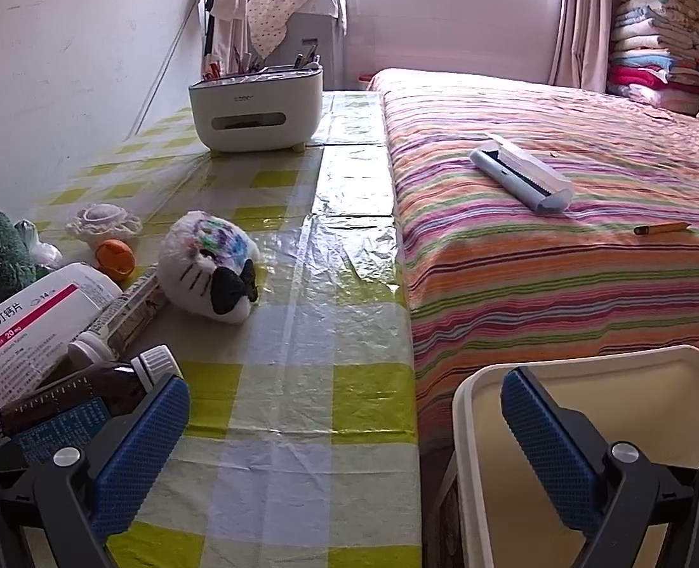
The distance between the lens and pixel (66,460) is 6.0 cm.
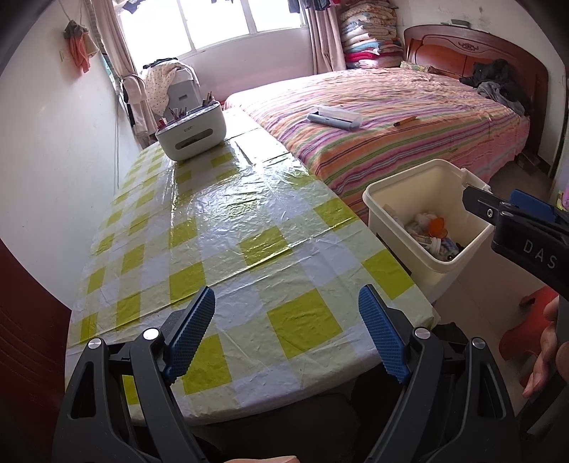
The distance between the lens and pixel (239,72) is 211.8 cm.
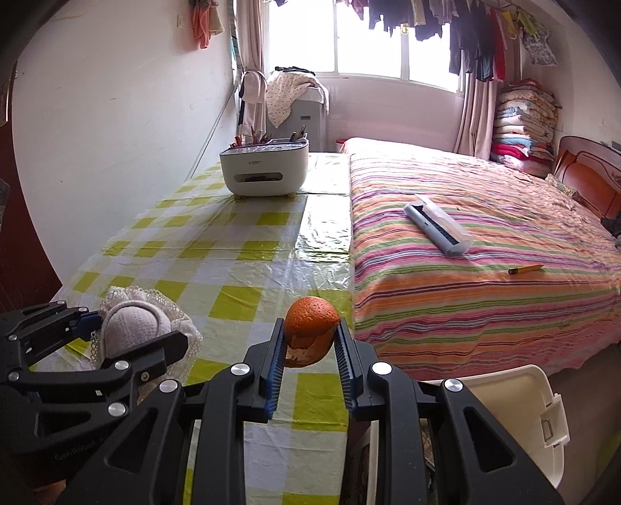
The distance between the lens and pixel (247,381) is 7.4 cm.
